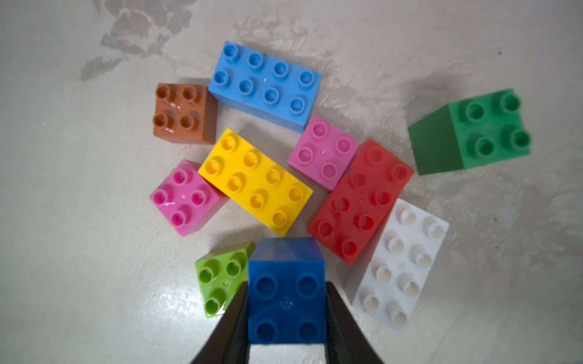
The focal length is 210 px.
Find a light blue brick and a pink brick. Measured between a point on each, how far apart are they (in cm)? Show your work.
Light blue brick: at (265, 85), depth ≈ 12.7 cm
Pink brick: at (184, 196), depth ≈ 12.6 cm
Gap across the image ≈ 8.1 cm
Depth gap = 12.7 - 12.6 = 0.1 cm
Straight-line distance = √(gap across the image² + depth gap²) = √(8.1² + 0.1²) = 8.1 cm
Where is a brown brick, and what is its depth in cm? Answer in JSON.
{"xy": [184, 113], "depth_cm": 12.9}
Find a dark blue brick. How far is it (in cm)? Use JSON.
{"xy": [285, 302], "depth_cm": 8.4}
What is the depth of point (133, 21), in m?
0.155
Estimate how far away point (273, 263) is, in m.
0.085
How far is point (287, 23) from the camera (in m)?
0.149
